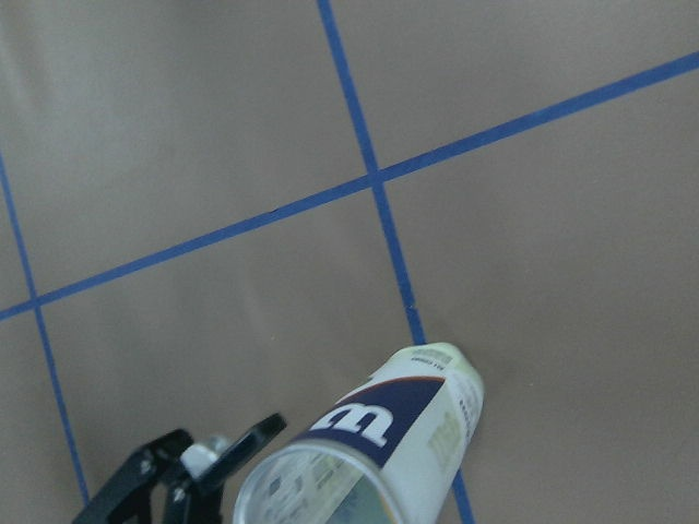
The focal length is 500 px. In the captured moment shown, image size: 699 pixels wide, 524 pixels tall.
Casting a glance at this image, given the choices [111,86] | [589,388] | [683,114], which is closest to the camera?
[683,114]

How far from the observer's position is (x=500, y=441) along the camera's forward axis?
14.42 inches

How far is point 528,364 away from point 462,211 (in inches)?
4.64

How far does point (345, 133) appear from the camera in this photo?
39.1 cm

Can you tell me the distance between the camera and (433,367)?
328mm

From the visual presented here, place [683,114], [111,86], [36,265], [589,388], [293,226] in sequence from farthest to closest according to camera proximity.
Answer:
1. [36,265]
2. [111,86]
3. [293,226]
4. [589,388]
5. [683,114]

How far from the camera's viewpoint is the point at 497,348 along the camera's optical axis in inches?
14.26

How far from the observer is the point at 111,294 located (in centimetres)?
48.2

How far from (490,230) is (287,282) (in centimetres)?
16.7

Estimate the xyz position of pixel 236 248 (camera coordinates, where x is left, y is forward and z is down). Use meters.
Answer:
(0.097, 0.432, -0.010)

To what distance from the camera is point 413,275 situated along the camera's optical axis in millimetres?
380

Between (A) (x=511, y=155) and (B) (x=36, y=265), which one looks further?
(B) (x=36, y=265)

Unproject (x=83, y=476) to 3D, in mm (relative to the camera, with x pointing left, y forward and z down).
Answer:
(271, 512, 221)

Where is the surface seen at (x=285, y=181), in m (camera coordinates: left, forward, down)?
(0.052, 0.411, -0.064)

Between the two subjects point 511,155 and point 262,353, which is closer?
point 511,155

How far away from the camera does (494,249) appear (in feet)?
1.18

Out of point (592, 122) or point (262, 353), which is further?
point (262, 353)

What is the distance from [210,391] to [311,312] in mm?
126

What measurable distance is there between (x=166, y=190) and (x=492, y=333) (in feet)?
1.00

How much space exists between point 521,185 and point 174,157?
294mm

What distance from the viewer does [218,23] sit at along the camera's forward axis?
0.42m

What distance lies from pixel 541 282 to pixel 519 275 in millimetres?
15

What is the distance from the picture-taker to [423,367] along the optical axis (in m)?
0.33
